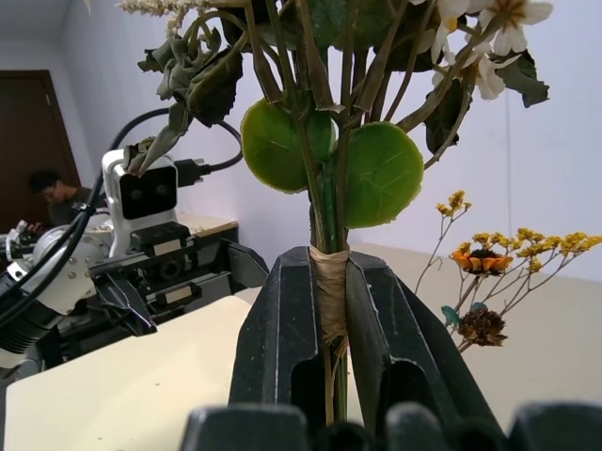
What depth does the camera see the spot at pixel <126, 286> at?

0.220 meters

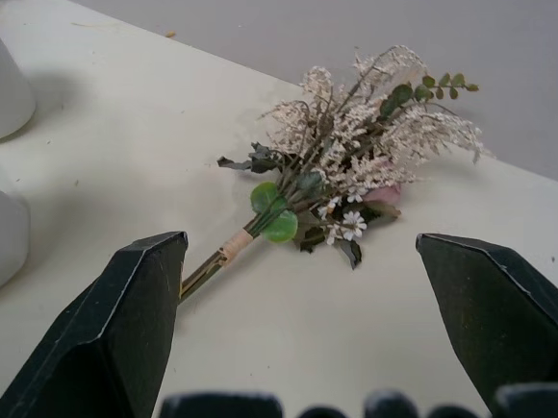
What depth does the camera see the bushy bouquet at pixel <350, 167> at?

0.259 meters

